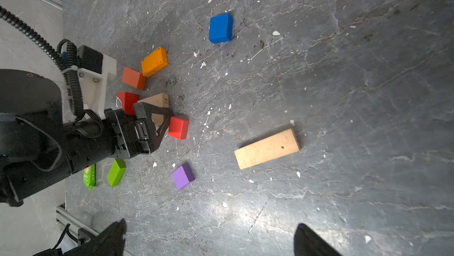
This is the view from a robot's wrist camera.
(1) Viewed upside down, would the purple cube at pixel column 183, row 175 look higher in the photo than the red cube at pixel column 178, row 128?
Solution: yes
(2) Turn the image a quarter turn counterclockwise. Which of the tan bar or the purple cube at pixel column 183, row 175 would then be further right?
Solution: the purple cube
